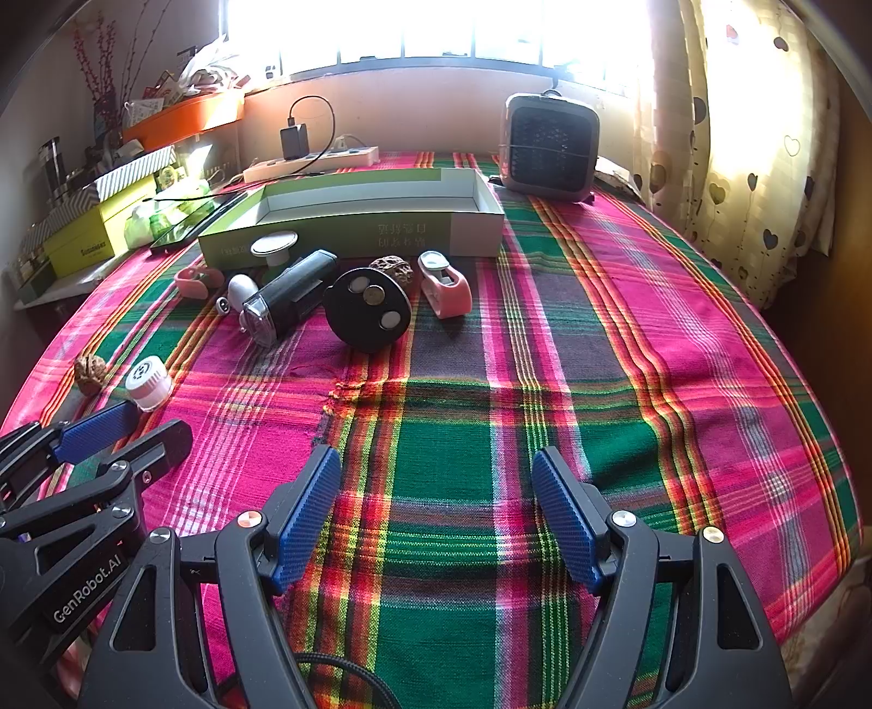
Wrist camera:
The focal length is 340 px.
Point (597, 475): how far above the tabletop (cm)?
0.0 cm
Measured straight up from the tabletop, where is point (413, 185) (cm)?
1.8 cm
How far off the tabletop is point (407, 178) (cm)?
2.6 cm
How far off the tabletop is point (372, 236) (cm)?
1.9 cm
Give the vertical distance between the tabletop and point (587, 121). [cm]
11.2 cm
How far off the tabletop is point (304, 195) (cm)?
1.7 cm
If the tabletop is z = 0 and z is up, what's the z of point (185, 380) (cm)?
0.0 cm
